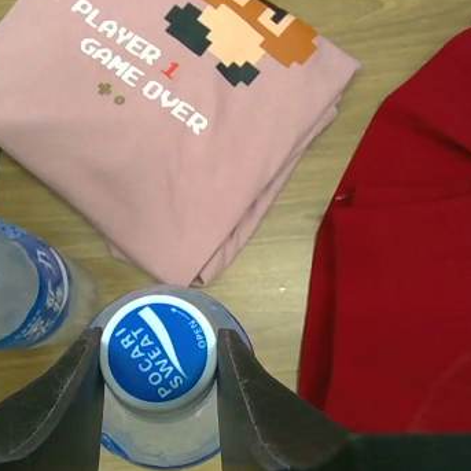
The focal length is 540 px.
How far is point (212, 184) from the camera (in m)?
0.390
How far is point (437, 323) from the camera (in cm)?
36.2
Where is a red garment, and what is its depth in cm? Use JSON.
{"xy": [464, 295], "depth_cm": 36.5}
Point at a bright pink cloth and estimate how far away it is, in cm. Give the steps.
Position in the image: (172, 133)
Edge pixels: (19, 0), (279, 188)
Apparent size = √((279 − 19)² + (188 − 0)²) = 321 px
Physical size ≈ 24.6 cm
Depth = focal length × physical size ÷ apparent size = 540 × 24.6 ÷ 321 = 41.4 cm
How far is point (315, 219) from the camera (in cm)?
40.6
